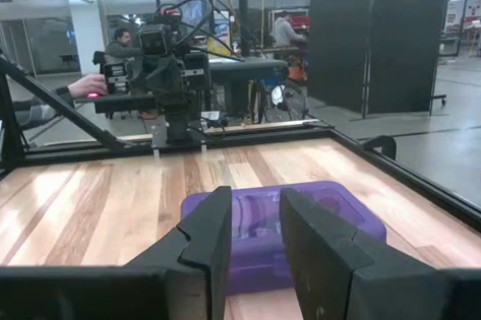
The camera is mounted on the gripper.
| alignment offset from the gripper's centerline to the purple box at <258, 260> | right 0.021m, down 0.172m |
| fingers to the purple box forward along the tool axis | 0.172m |
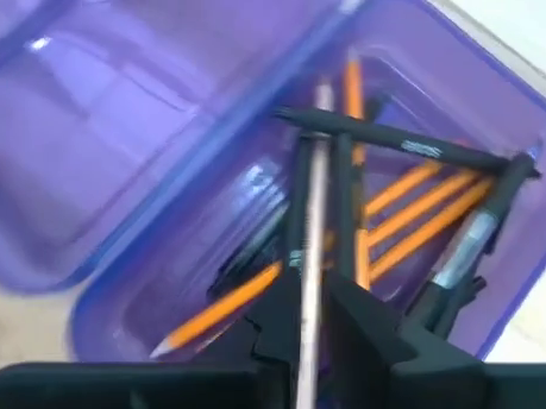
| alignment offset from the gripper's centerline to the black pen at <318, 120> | right 0.008m, up 0.036m |
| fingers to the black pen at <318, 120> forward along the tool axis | 0.079m |
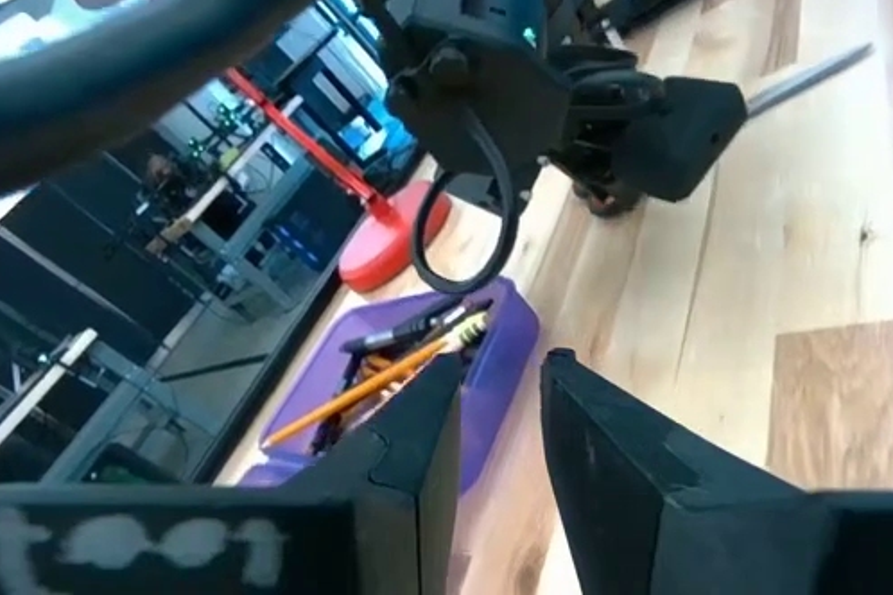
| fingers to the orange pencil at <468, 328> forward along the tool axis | 0.237m |
